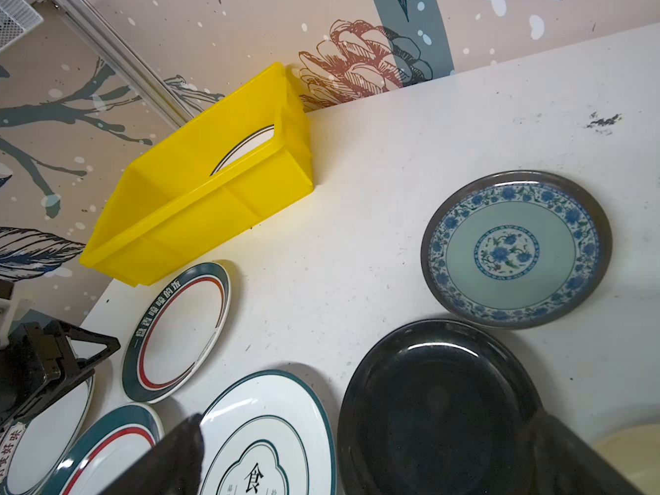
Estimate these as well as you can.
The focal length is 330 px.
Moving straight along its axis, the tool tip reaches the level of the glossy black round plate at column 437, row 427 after 101 millimeters.
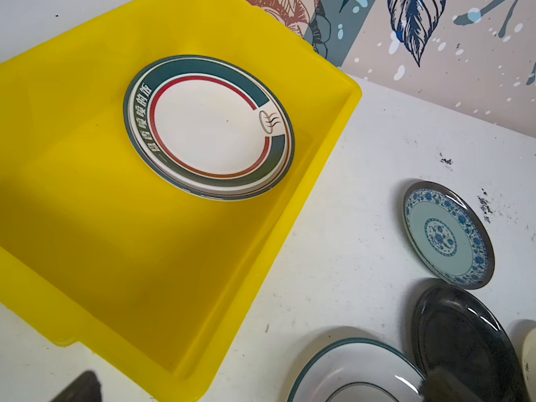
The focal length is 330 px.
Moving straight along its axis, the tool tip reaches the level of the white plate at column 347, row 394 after 136 millimeters.
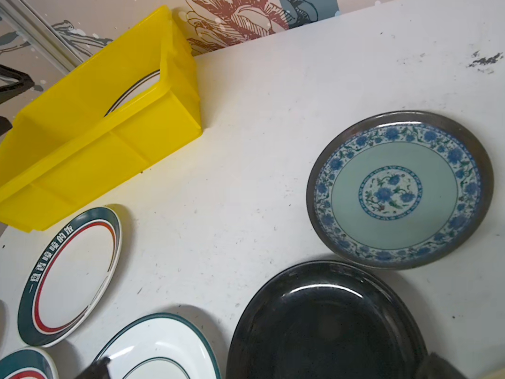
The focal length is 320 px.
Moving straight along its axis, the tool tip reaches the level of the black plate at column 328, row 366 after 96 millimeters.
